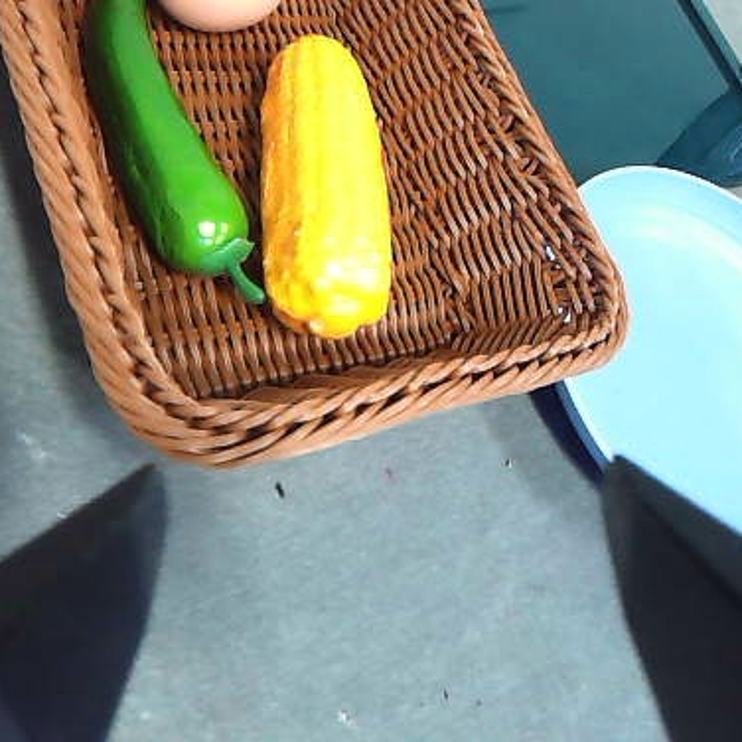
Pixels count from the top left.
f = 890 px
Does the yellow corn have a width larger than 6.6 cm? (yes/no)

No.

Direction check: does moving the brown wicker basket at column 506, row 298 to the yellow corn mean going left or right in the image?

Left.

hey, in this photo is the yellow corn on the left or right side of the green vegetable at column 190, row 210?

Right.

